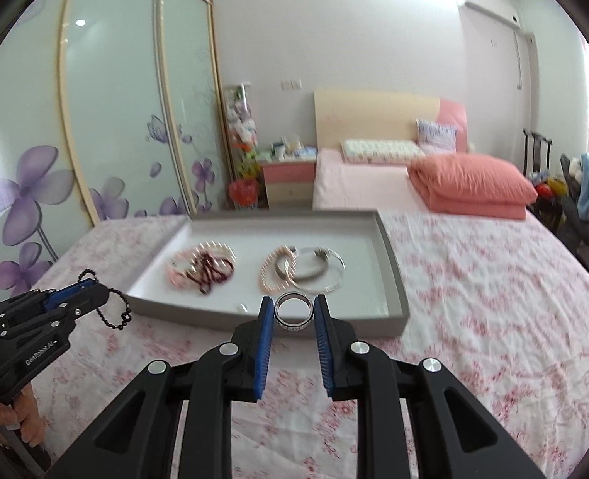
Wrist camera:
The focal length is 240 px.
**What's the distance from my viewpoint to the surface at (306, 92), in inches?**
~73.8 in.

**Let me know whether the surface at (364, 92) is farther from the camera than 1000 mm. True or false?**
True.

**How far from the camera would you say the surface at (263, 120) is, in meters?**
~2.060 m.

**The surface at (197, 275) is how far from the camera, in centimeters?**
~28.5 cm.

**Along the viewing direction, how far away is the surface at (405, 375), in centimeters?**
~6.5 cm.

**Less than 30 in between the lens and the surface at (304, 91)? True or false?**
False.

